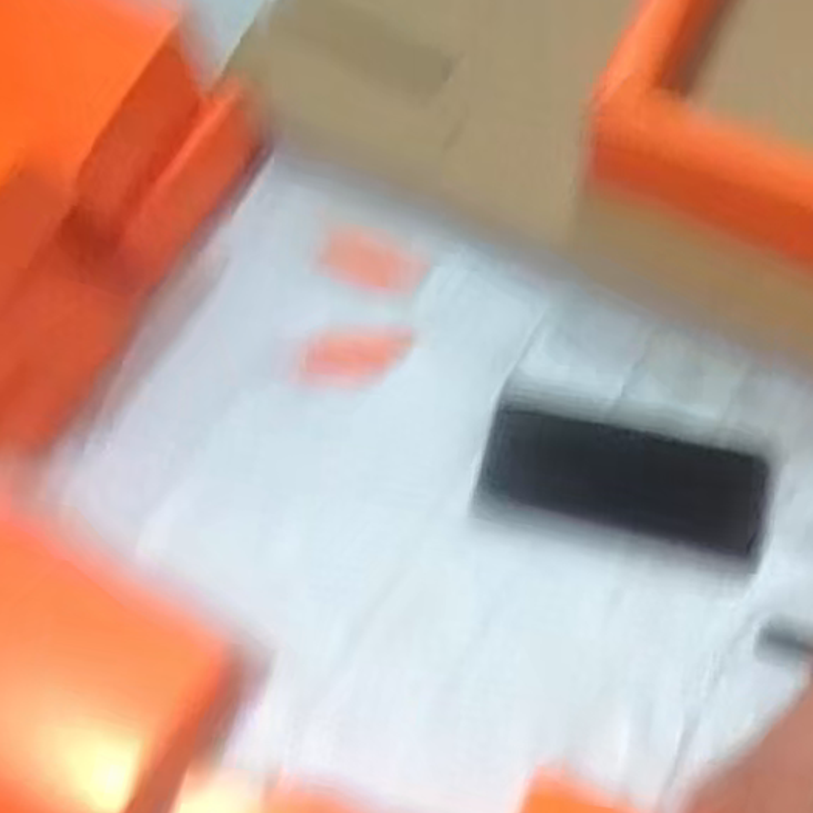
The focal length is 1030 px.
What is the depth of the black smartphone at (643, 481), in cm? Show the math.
Edge pixels: (485, 448), (769, 513)
Actual size parallel to the image plane ≈ 16.4 cm
Apparent size = √((769 − 485)² + (513 − 448)²) = 291 px
Distance = focal length × actual size / apparent size = 1030 × 16.4 / 291 = 58.0 cm
